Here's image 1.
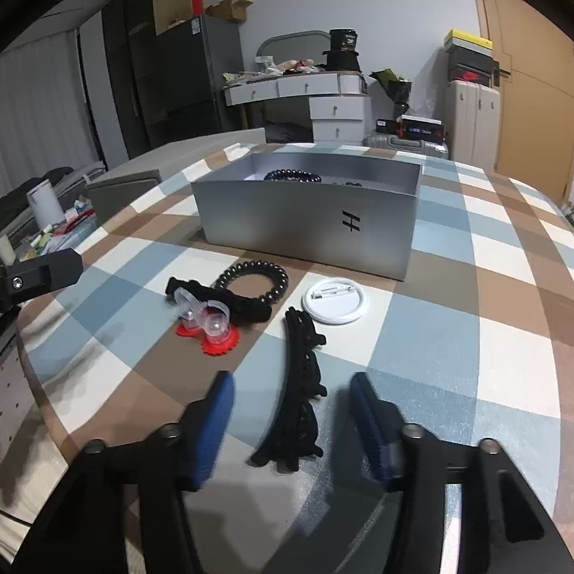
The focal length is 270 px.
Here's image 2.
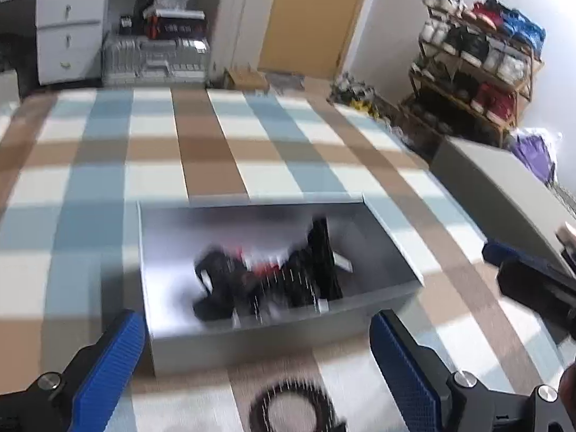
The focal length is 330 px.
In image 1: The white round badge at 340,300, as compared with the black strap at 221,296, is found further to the right in the image.
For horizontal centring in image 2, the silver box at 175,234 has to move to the right.
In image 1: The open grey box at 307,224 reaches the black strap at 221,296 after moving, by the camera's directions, 53 millimeters left, 52 millimeters down and 27 millimeters back.
